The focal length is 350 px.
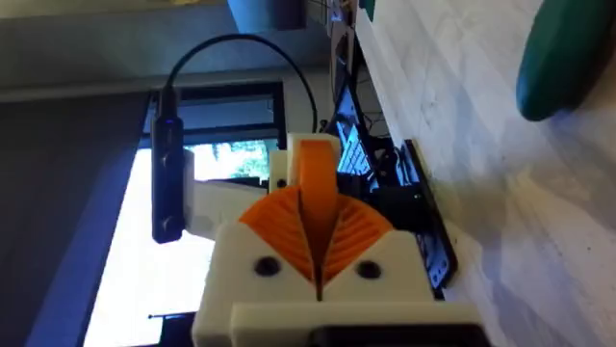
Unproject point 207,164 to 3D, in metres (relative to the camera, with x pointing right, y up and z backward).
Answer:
(-0.945, 0.037, -3.184)

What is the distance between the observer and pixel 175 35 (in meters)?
2.953

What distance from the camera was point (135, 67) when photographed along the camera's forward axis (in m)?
3.239

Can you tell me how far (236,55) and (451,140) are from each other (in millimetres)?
3119

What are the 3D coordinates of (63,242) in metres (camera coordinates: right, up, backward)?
(-1.738, -0.517, -2.454)

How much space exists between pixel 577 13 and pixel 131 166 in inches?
123.06

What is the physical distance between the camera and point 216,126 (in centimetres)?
331.3

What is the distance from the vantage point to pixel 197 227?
349 millimetres

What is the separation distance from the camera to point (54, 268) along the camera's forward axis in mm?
2345

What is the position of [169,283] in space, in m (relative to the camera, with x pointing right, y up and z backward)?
(-0.949, -0.772, -2.351)

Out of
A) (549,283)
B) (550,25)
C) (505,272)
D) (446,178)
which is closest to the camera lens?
(550,25)

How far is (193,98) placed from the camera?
3425mm

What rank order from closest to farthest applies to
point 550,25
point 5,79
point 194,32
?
1. point 550,25
2. point 194,32
3. point 5,79

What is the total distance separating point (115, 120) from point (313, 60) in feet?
6.180

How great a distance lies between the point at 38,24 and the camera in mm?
2741

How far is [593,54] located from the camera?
0.184 meters

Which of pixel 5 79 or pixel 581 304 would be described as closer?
pixel 581 304

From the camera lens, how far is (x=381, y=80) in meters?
0.631

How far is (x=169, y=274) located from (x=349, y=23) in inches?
77.88

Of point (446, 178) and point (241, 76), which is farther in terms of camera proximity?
point (241, 76)

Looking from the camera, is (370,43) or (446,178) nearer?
(446,178)

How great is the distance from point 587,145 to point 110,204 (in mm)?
2974

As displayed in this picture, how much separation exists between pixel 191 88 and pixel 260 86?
0.656 meters
